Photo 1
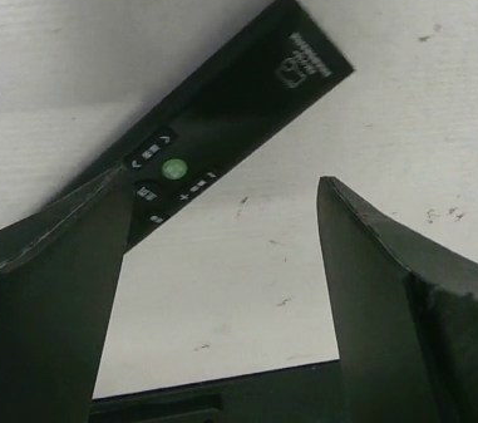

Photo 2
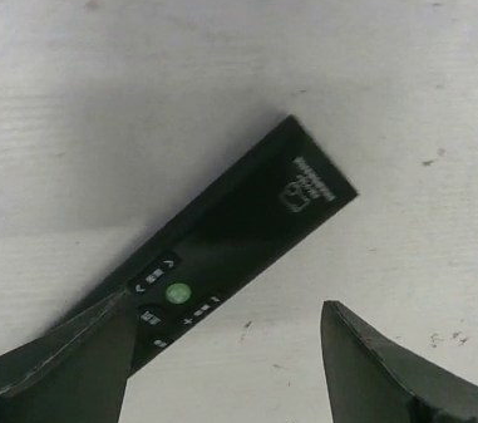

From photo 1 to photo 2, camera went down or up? up
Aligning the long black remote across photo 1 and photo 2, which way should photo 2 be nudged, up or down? up
